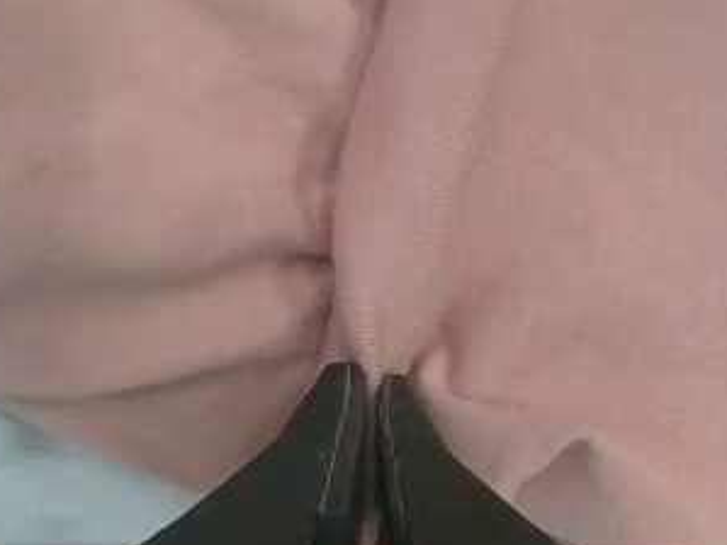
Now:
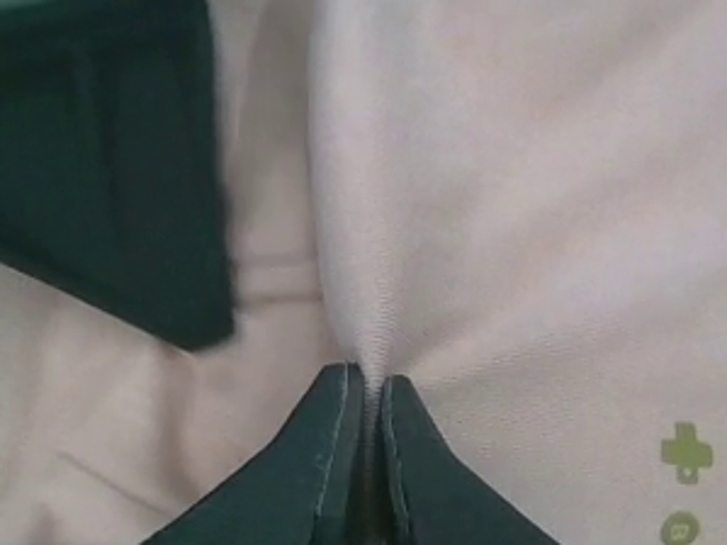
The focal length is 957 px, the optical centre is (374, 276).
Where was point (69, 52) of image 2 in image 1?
out of view
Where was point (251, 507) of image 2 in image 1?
on the gripper
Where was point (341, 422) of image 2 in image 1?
on the gripper
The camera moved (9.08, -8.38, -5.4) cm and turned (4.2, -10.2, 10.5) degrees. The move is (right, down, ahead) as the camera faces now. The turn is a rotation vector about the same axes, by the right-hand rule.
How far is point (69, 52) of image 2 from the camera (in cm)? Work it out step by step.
Match in image 1: out of view, so can't triangulate
Depth ≈ 16.1 cm
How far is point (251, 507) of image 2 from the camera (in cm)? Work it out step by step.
Match in image 1: it moves with the camera, so can't triangulate
Depth ≈ 9.0 cm
